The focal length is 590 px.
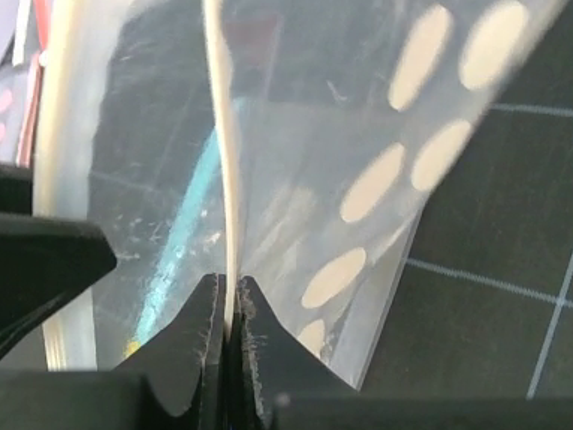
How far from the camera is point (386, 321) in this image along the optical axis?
1.165 feet

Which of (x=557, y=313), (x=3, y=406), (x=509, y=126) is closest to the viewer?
(x=3, y=406)

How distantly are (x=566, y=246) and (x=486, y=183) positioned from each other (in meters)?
0.057

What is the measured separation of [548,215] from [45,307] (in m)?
0.285

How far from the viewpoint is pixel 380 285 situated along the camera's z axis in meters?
0.364

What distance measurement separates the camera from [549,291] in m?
0.321

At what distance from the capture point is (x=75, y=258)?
0.134 metres

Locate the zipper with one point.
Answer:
(217, 86)

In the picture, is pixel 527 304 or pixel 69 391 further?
pixel 527 304

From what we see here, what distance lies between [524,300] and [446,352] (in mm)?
50

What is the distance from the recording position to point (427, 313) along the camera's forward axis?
0.346 metres

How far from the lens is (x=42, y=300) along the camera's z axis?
0.132 metres

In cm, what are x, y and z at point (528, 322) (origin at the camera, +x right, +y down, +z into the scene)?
(12.8, 5.7, 32.0)

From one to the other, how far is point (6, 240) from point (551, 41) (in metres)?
0.350

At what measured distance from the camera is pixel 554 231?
12.98 inches

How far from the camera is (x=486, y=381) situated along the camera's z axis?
0.319 metres

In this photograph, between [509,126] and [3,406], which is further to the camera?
[509,126]

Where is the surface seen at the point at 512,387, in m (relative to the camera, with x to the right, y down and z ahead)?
(0.117, 0.090, 0.313)
